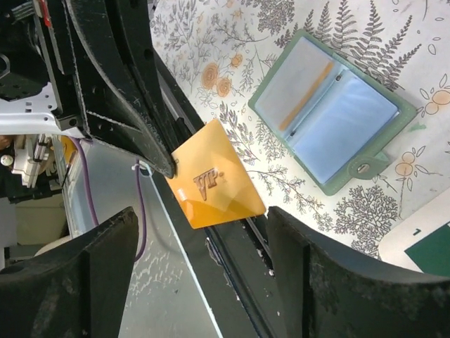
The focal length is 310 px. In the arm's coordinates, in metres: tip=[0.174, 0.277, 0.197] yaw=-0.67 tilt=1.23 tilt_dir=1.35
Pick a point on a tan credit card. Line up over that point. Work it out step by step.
Tan credit card: at (212, 186)
Going straight down, the gripper lands at: (240, 210)
Gap right in the picture ≈ -0.016 m
Gap up in the picture ≈ 0.013 m
Picture right, in the arm's axes = (cos(yaw), sin(yaw)) = (cos(-0.67), sin(-0.67)) = (0.784, -0.621)
Picture up, in the arm's axes = (-sin(yaw), cos(yaw)) = (0.621, 0.784)
Move = gap right * picture right + gap up * picture up = -0.016 * (0.784, -0.621) + 0.013 * (0.621, 0.784) = (-0.004, 0.020) m
Target = tip + move = (0.174, 0.277) + (-0.004, 0.020) = (0.170, 0.297) m
Length of the move = sqrt((-0.004)^2 + 0.020^2) = 0.02040 m
Already lined up (within 0.02 m)? 0.02040 >= 0.02, so no
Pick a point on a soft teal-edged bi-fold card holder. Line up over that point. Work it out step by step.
Soft teal-edged bi-fold card holder: at (330, 112)
Going straight down, the gripper lands at: (240, 210)
Gap right in the picture ≈ -0.023 m, after correcting for the viewing angle (in raw pixels, the point is right of the landing spot)
Gap up in the picture ≈ 0.095 m
Picture right, in the arm's axes = (cos(yaw), sin(yaw)) = (cos(-0.67), sin(-0.67)) = (0.784, -0.621)
Picture up, in the arm's axes = (-sin(yaw), cos(yaw)) = (0.621, 0.784)
Move = gap right * picture right + gap up * picture up = -0.023 * (0.784, -0.621) + 0.095 * (0.621, 0.784) = (0.041, 0.089) m
Target = tip + move = (0.174, 0.277) + (0.041, 0.089) = (0.215, 0.366) m
Length of the move = sqrt(0.041^2 + 0.089^2) = 0.098 m
Already lined up (within 0.02 m)? 0.098 >= 0.02, so no
